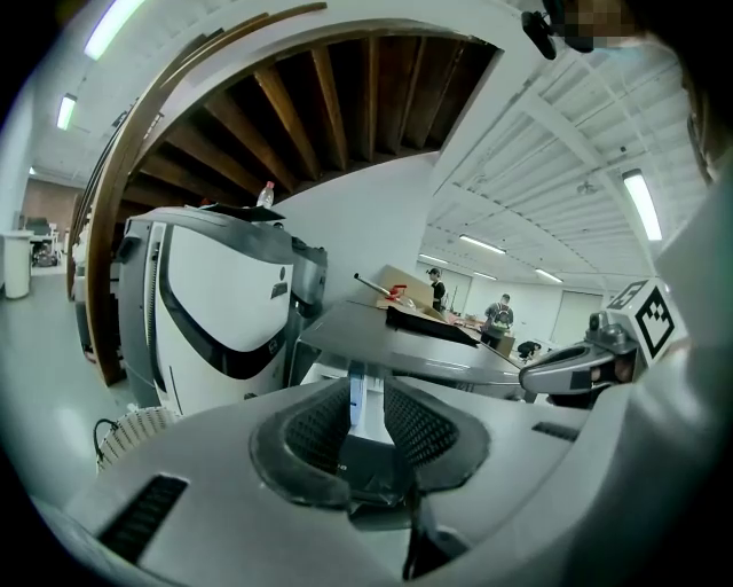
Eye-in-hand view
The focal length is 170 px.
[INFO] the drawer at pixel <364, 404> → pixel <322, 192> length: 180cm
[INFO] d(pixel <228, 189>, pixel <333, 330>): 170cm
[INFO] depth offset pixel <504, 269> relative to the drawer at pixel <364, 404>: 407cm
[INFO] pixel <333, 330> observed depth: 38cm
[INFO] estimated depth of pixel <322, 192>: 153cm
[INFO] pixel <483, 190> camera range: 194cm
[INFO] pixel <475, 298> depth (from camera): 493cm
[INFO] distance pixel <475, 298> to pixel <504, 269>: 123cm
